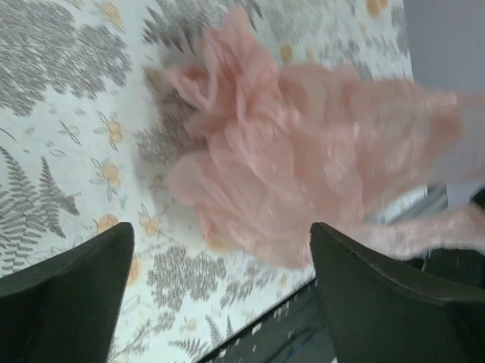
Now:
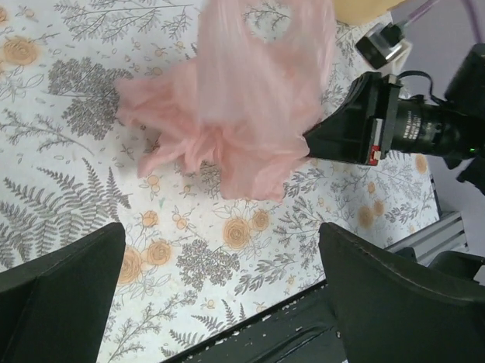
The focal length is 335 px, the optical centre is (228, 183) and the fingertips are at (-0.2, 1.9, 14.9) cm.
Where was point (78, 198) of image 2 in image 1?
out of view
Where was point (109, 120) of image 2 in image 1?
[36, 84]
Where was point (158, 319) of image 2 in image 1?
[126, 356]
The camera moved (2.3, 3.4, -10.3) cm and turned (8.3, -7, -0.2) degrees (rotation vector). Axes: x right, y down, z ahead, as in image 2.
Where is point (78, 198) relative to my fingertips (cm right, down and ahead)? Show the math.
Match in image 1: out of view, so can't triangulate
Estimated depth ≈ 33.8 cm
Right of the camera = (x - centre x) * depth / focal length = (78 - 228) * 33.8 / 335 = -15.1 cm
Down from the camera = (y - centre y) * depth / focal length = (198 - 183) * 33.8 / 335 = 1.5 cm
Offset = (right, down, depth) - fingertips = (-15.1, 1.5, 33.8) - (-0.2, 1.9, 14.9) = (-14.9, -0.4, 18.9) cm
If I closed now, would that point be between the fingertips? no
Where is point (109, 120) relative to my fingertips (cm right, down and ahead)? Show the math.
Match in image 1: (36, 84)
Lens distortion: small
Corrected for the turn = (36, 84) rotated by (-8.3, 7, 0.2) degrees = (92, 139)
Disparity in y = 139 - 120 = 19 px
Pixels from centre = 139 - 183 = -44 px
Depth = (focal length * move down - pixels from centre * move ahead) / disparity = (335 * 3.4 - (-44) * (-10.3)) / 19 = (1139 - 453.2) / 19 = 685.8 / 19 = 36.1 cm
Right of the camera ≈ -13.0 cm
Down from the camera ≈ -6.9 cm
Offset = (right, down, depth) - fingertips = (-13.0, -6.9, 36.1) - (-0.2, 1.9, 14.9) = (-12.8, -8.8, 21.2) cm
If I closed now, would that point be between the fingertips? no
